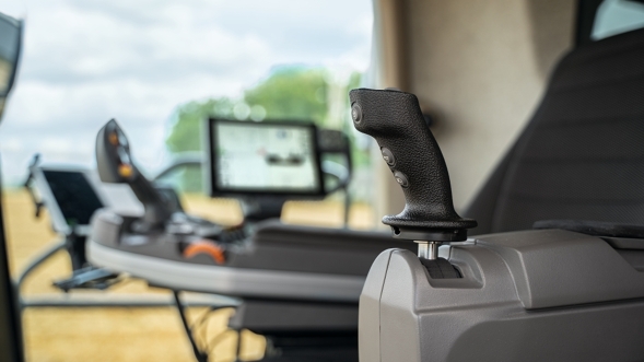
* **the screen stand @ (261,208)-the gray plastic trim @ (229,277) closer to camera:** gray plastic trim
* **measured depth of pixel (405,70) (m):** 1.56
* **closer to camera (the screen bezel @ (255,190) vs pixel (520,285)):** pixel (520,285)
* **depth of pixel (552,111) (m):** 1.48
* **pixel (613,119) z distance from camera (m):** 1.37
